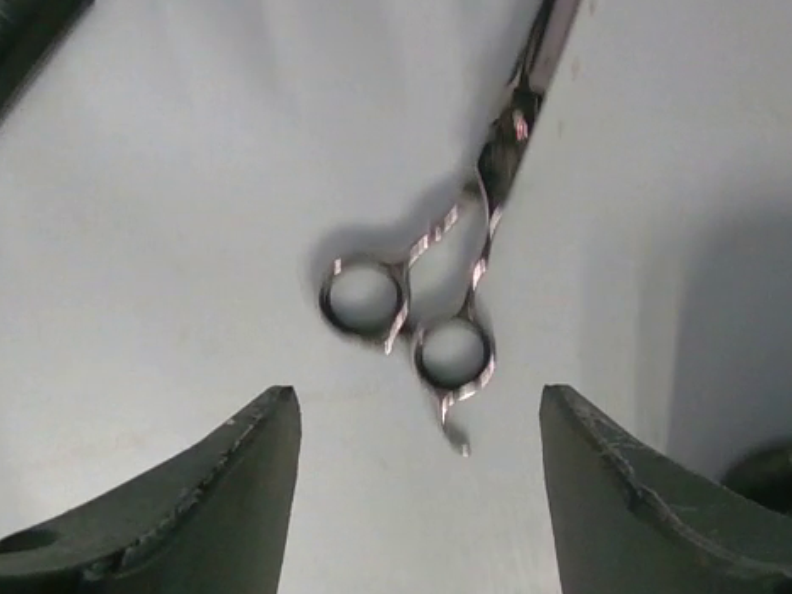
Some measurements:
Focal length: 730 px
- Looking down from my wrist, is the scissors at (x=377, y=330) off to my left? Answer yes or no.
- Yes
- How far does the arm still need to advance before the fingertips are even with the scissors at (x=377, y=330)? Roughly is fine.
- Around 0.05 meters
